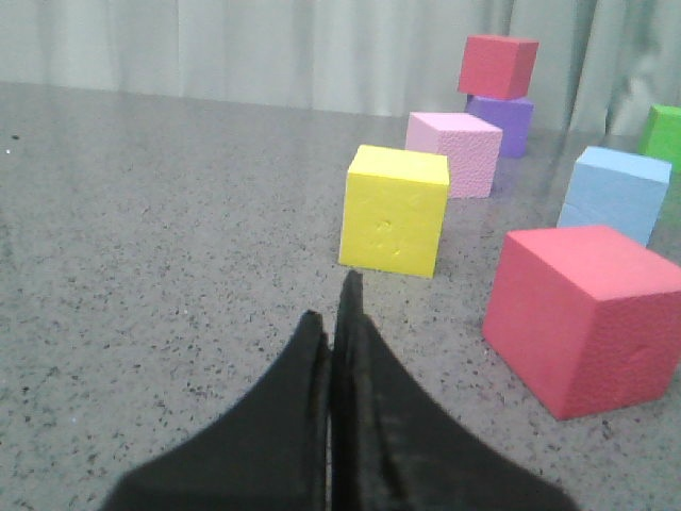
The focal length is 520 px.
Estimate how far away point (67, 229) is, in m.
0.345
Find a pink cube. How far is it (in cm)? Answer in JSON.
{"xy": [582, 319], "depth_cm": 20.8}
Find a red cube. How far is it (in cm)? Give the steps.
Pixel: (497, 64)
Endpoints: (463, 60), (531, 71)
Size in the image = √((531 − 463)² + (71 − 60)²) = 69 px
Actual size ≈ 7.8 cm
Distance from the camera = focal length × actual size / size in the image = 520 × 7.8 / 69 = 58.8 cm
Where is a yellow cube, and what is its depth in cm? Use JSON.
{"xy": [396, 186], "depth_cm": 30.5}
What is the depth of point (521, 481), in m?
0.062
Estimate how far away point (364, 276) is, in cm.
32.2
